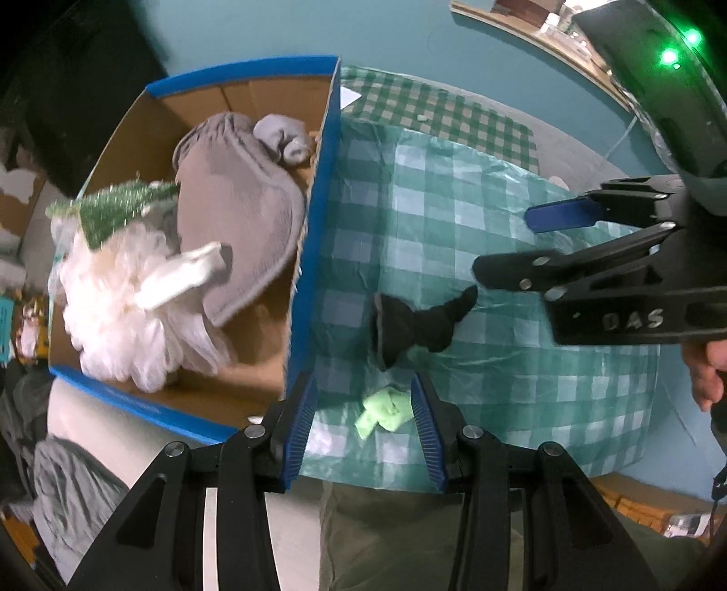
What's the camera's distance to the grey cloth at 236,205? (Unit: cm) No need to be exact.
15 cm.
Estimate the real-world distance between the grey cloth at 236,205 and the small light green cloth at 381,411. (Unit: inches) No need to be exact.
7 in.
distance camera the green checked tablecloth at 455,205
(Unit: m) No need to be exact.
0.27 m.
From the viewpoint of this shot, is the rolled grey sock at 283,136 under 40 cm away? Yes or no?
Yes.
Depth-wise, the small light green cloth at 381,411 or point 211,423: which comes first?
Point 211,423.
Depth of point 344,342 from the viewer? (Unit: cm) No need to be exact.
24 cm.
